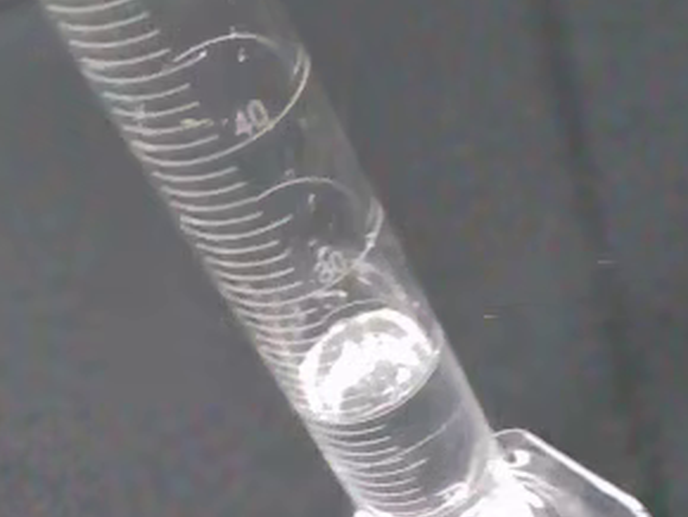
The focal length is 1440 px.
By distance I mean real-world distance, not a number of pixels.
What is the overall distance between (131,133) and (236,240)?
0.021 m

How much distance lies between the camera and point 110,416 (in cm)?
33.5

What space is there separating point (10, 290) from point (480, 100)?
0.132 m

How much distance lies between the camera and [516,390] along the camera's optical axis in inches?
11.81

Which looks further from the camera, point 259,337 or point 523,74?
point 523,74

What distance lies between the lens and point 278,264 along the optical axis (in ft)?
0.639

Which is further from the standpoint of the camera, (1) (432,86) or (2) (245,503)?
(1) (432,86)

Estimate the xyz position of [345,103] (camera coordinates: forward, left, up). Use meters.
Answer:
(0.383, 0.000, 0.041)

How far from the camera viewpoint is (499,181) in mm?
342

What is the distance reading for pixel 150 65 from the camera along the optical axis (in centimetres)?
16.8

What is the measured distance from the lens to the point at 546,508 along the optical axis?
265mm

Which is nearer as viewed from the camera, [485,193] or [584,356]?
[584,356]

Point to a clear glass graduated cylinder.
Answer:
[231,179]

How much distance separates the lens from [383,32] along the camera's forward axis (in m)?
0.398

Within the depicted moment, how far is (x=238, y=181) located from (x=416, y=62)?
0.208m

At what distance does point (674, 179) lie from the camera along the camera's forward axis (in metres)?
0.324

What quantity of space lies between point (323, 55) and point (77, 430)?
0.129 metres

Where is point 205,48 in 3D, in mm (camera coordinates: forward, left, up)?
(168, 16, 25)
